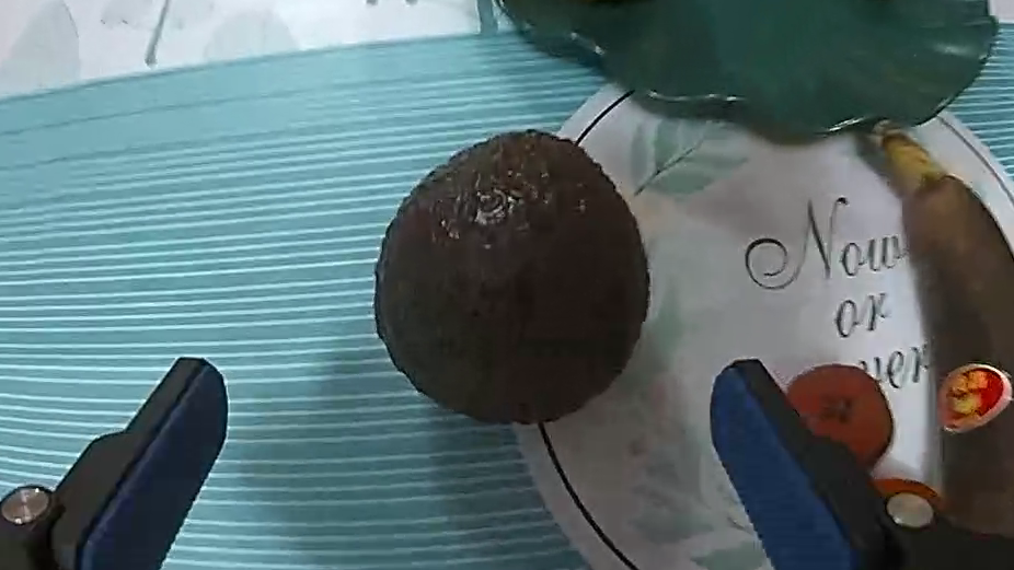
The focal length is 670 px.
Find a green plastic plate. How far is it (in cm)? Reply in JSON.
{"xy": [739, 16], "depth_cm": 22.5}
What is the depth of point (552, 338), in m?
0.124
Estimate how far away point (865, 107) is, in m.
0.181
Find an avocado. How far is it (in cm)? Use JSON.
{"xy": [511, 274], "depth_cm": 12.4}
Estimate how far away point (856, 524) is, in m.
0.066
